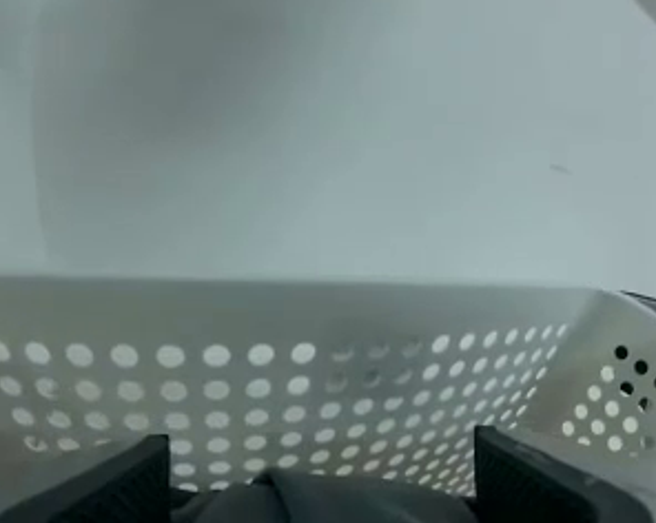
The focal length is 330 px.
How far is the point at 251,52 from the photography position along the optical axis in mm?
243

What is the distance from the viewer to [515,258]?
40.6cm

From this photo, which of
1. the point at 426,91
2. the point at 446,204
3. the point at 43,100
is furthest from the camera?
the point at 446,204

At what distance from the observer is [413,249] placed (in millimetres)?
360

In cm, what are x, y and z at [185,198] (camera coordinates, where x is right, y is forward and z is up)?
(-12.3, 27.5, 5.5)

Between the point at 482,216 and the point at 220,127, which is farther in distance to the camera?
the point at 482,216

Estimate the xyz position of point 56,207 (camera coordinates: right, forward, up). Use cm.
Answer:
(-23.5, 24.3, 5.0)

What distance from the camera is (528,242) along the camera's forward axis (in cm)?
40.4

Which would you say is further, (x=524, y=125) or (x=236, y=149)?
(x=524, y=125)

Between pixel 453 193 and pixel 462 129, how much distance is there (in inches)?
2.66

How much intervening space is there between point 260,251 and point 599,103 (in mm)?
469

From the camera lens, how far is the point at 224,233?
29.7 centimetres

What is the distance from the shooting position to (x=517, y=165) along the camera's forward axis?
0.35 meters

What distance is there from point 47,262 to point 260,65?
25.8cm

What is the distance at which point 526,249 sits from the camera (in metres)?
0.41

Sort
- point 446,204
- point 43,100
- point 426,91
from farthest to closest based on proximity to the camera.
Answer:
1. point 446,204
2. point 426,91
3. point 43,100

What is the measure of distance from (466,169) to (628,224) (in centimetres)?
38.6

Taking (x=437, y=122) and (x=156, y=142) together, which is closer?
(x=156, y=142)

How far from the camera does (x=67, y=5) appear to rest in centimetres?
18.5

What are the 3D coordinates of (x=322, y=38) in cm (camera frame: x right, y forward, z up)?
(-0.4, 25.2, 18.6)

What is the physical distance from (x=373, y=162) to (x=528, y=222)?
9.14 inches

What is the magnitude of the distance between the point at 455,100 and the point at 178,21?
10.10 inches

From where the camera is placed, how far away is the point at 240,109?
0.849ft
